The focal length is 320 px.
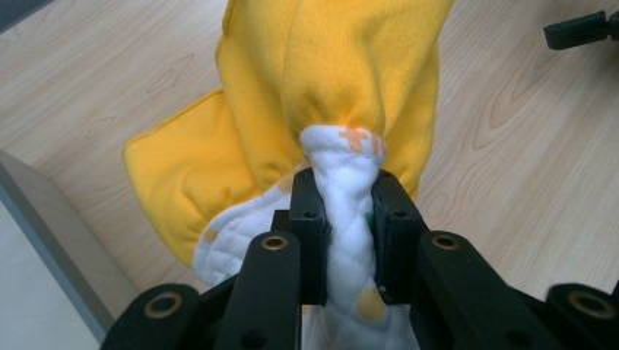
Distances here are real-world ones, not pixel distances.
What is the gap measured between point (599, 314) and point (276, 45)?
0.302 ft

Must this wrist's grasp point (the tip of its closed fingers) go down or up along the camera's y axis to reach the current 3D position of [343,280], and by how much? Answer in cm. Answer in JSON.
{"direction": "down", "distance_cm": 1.9}

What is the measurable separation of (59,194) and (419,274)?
0.983 ft

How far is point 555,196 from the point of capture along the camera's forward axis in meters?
0.255

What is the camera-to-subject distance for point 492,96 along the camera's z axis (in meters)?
0.294

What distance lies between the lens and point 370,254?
8.3 centimetres

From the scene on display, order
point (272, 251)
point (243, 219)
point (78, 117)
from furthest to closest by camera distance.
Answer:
point (78, 117)
point (243, 219)
point (272, 251)

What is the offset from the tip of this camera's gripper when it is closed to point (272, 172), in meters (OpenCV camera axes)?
(-0.024, -0.008, 0.007)

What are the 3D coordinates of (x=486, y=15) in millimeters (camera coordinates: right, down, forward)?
(187, -170, 333)

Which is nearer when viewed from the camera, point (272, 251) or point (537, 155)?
point (272, 251)

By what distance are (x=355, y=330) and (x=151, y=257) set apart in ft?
0.717

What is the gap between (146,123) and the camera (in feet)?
0.969

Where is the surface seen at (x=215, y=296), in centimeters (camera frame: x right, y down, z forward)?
(-2.0, 2.6, 6.7)

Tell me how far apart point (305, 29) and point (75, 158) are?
296 millimetres

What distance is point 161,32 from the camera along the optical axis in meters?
0.338

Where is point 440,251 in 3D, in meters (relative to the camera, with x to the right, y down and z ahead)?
(0.028, 0.017, 0.068)

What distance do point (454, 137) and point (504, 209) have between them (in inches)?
2.82

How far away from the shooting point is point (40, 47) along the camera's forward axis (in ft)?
1.108

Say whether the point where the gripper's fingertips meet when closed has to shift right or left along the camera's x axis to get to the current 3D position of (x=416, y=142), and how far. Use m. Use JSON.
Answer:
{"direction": "right", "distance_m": 0.030}

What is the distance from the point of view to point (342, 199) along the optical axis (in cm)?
8.3

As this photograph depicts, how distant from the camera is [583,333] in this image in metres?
0.052

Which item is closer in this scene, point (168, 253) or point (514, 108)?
point (168, 253)

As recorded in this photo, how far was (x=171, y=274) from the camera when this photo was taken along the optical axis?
24.2 centimetres

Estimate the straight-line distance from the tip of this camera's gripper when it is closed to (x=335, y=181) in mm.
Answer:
31

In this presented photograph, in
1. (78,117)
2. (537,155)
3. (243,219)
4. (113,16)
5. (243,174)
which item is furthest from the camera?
(113,16)

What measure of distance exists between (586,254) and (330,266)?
0.849ft

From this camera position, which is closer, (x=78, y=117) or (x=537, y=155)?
(x=537, y=155)
